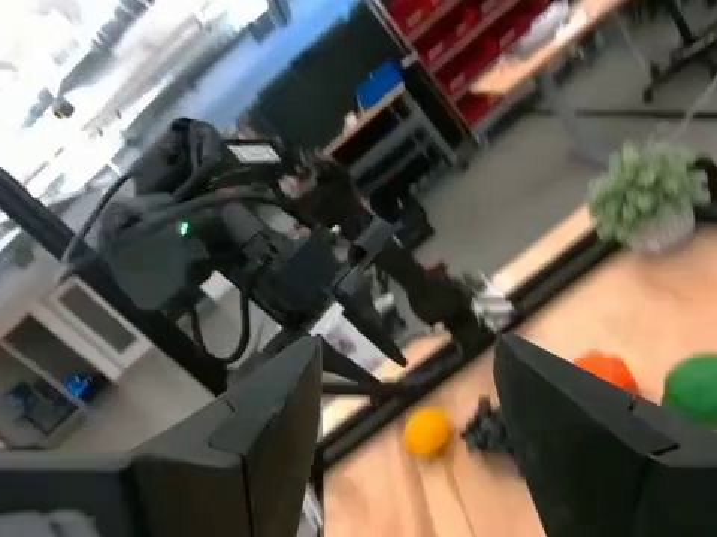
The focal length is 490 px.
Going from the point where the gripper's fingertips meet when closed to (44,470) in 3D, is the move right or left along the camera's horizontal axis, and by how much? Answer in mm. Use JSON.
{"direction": "left", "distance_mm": 34}

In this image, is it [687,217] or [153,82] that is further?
[153,82]

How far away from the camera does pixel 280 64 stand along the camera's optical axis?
4.461 meters

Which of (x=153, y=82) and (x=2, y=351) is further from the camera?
(x=2, y=351)

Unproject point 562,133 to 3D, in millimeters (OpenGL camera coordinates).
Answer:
(1482, 982, -3495)

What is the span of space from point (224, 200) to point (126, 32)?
4396 millimetres

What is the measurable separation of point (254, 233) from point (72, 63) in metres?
4.228

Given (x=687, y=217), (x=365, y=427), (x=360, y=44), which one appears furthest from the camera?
(x=360, y=44)

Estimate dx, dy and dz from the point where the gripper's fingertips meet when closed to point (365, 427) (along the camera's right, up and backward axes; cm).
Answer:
(0.1, -25.7, -72.8)

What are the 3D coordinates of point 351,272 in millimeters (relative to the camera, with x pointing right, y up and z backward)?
(-5, -3, -387)

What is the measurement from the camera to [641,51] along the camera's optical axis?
126.07 inches

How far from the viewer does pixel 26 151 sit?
13.447ft

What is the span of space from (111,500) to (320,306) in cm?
33.0

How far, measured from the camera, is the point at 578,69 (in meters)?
4.228

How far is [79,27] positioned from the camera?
11.934 feet

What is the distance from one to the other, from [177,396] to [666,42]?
16.153 ft

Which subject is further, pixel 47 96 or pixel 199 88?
pixel 199 88

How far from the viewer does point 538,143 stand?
3.665 metres

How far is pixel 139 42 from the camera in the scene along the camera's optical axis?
162.89 inches

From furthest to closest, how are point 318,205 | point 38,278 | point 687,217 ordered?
point 38,278, point 687,217, point 318,205

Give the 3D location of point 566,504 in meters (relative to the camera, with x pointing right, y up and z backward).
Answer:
(0.033, -0.037, -0.075)

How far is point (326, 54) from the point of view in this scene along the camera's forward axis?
173.15 inches

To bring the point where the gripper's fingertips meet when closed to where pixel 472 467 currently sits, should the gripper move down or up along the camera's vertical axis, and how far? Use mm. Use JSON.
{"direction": "down", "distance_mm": 242}

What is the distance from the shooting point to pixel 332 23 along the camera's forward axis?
4.369 m

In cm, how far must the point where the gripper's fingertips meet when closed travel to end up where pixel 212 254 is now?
26.7

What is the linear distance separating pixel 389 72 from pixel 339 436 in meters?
3.844

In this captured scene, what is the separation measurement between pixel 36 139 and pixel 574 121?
4223 millimetres
